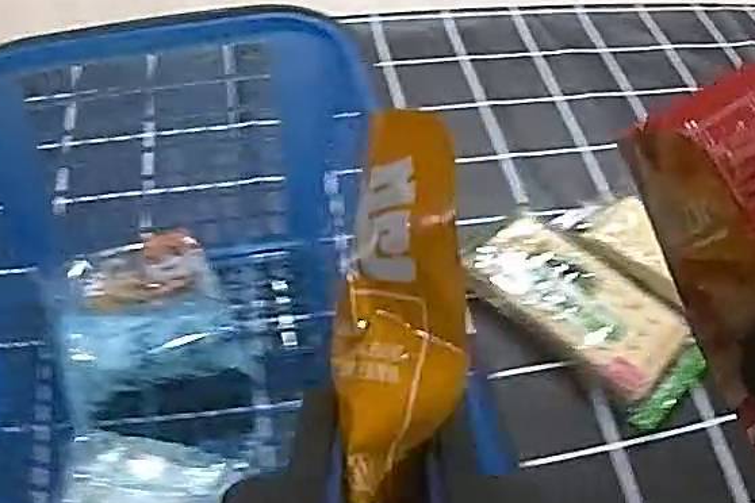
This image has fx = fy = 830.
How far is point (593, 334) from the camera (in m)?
0.374
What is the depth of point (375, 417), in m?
0.101
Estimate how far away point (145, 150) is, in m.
0.463
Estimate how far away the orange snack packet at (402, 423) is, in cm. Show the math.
True size: about 1.4 cm
Edge pixels: (338, 423), (447, 423)
Size in pixels = 447 - 338 = 109 px
Depth = focal length * true size / size in pixels = 830 * 1.4 / 109 = 10.7 cm
